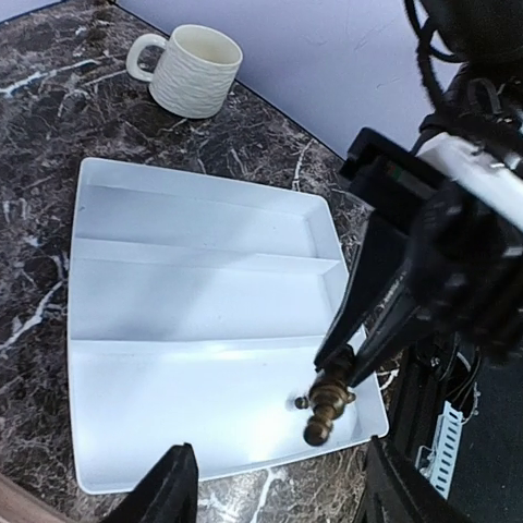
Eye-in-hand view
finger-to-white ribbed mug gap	0.402 m
